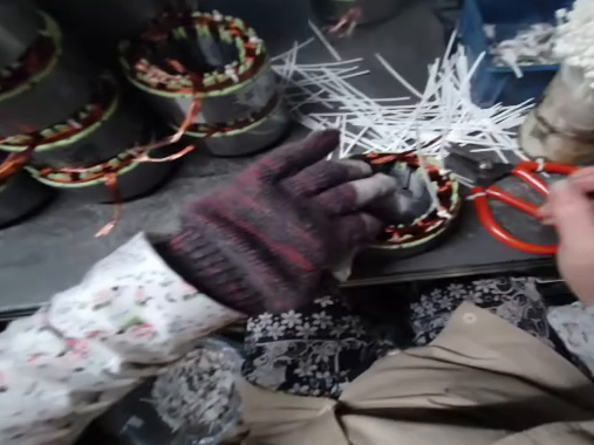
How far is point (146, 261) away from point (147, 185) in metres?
0.23

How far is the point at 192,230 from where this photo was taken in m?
0.21

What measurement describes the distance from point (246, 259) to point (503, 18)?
0.51 metres

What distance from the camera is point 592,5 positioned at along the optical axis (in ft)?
0.72

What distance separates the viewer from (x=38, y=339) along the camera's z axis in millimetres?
191

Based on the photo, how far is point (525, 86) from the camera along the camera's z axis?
13.54 inches

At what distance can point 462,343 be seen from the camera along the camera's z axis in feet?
1.27

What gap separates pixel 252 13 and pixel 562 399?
2.393 feet

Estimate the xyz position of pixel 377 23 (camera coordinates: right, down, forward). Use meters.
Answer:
(0.108, -0.349, 0.480)

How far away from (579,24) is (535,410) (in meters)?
0.39

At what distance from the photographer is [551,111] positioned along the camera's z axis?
0.28 m

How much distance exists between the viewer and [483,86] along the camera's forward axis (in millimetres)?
347

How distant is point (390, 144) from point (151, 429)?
35.60 inches

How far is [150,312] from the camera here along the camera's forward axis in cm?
18.5

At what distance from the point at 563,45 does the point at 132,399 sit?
1.06 m

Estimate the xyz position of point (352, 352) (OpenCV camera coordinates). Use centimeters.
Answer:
(6.7, 20.3, 42.1)

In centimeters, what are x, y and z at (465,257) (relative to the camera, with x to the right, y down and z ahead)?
(14.8, 4.1, 30.2)

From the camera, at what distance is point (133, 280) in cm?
18.6
